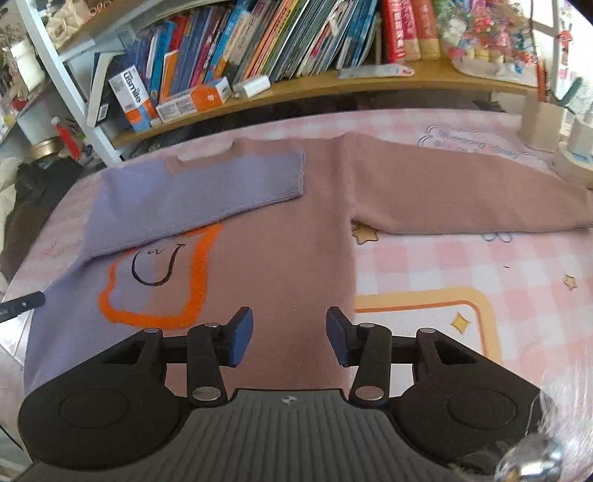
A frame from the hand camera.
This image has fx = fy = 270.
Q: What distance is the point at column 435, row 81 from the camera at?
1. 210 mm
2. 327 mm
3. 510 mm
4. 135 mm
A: 2
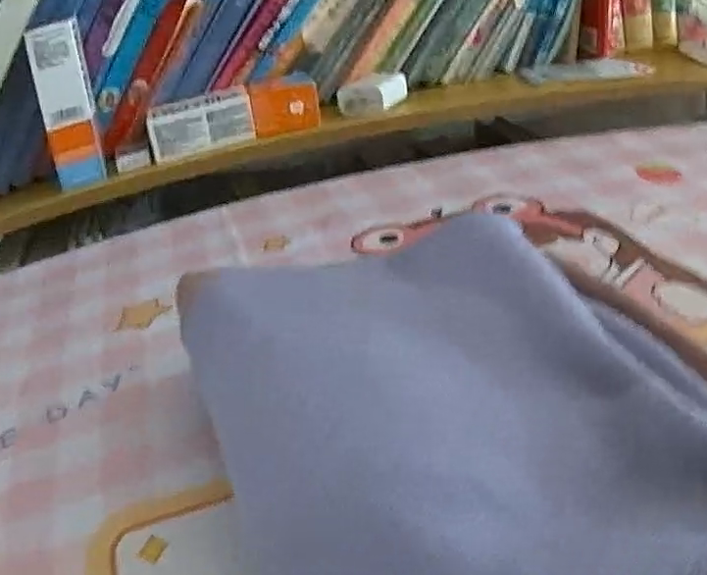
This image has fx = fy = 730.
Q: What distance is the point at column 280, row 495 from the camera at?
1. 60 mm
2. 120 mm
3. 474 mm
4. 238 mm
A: 4
